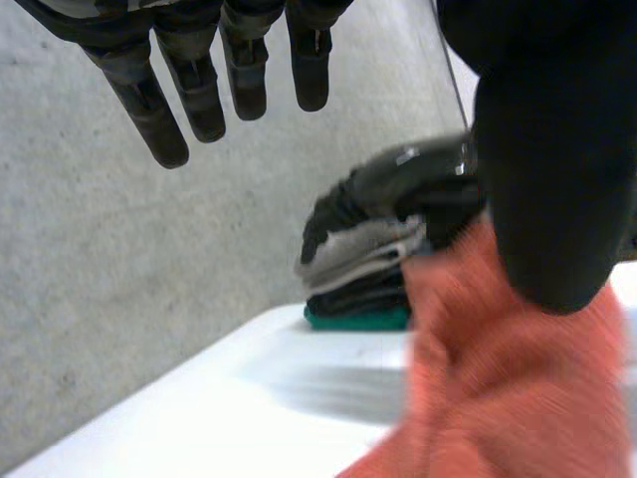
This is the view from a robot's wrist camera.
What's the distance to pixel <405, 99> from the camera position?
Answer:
183.1 cm
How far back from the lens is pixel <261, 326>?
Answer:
80.1 cm
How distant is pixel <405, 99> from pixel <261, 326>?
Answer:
143.2 cm
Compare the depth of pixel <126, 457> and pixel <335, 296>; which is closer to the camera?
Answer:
pixel <126, 457>
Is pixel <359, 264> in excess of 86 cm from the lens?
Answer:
no
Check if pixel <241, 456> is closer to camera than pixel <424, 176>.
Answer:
no
